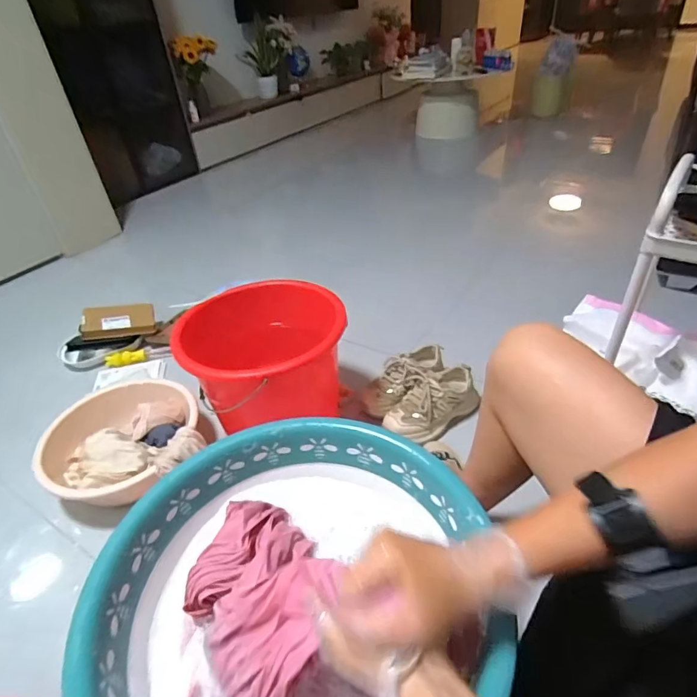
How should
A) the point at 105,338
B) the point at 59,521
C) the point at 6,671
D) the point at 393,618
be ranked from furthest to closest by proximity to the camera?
the point at 105,338 > the point at 59,521 > the point at 6,671 > the point at 393,618

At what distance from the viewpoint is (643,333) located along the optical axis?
0.65 metres

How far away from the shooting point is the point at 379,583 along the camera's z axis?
0.30 meters

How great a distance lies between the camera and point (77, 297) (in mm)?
2068

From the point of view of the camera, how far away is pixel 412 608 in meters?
0.30

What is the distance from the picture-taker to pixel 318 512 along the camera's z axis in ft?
1.71

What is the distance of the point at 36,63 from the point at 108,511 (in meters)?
1.63

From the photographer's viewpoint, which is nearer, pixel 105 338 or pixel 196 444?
pixel 196 444

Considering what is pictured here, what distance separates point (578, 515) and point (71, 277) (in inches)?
89.30

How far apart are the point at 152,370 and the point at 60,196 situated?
1160mm

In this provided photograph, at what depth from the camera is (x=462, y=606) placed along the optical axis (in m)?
0.31

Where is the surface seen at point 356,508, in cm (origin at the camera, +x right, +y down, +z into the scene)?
(0.9, 19.0, 52.9)

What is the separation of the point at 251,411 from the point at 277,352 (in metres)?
0.17

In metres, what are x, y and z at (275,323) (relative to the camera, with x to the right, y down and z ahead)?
(-0.173, -0.058, 1.057)

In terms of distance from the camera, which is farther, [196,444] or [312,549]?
[196,444]

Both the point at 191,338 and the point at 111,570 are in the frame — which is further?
the point at 191,338

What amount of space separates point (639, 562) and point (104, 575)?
0.44 m

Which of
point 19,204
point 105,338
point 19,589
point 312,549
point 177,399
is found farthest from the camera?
point 19,204

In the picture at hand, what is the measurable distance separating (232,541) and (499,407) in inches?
12.80

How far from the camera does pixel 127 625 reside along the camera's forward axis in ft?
1.37

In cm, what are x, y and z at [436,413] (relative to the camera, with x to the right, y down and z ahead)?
(18.8, 14.1, 96.7)

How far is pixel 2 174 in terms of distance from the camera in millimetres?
1684

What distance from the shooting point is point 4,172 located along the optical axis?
66.36 inches
